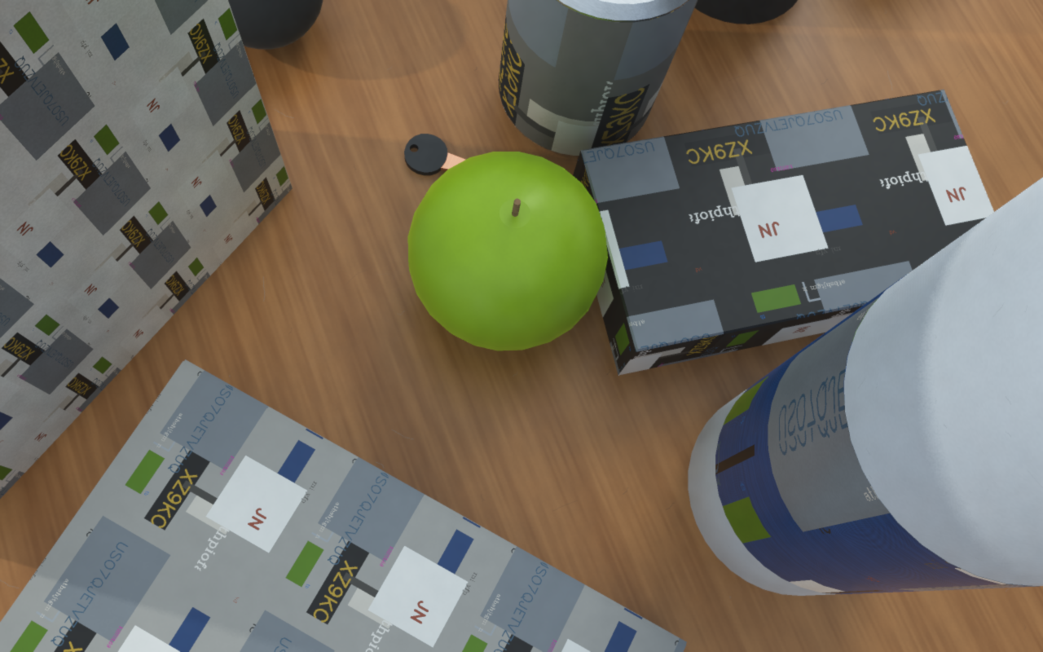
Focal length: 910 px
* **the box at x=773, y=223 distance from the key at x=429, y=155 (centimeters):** 16
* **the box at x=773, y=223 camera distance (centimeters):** 38
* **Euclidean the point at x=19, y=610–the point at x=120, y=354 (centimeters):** 10
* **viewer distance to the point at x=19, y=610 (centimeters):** 32
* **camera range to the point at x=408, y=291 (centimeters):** 40
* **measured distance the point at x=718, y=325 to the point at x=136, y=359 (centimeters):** 24
